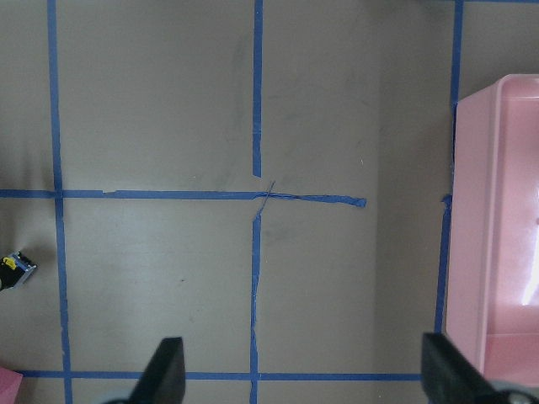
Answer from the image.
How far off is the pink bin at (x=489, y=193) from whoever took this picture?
Approximately 38.6 cm

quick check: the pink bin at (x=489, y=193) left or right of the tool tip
Right

